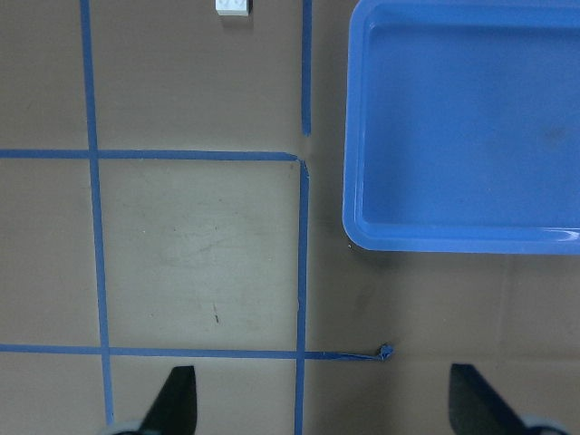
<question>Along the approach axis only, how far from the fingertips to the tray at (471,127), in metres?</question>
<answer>0.325 metres</answer>
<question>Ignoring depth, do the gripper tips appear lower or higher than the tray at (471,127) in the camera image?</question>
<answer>lower</answer>
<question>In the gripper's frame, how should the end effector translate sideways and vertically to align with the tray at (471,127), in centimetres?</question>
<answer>18.4 centimetres to the right, 12.4 centimetres up</answer>
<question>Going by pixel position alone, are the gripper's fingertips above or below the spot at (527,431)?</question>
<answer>above</answer>
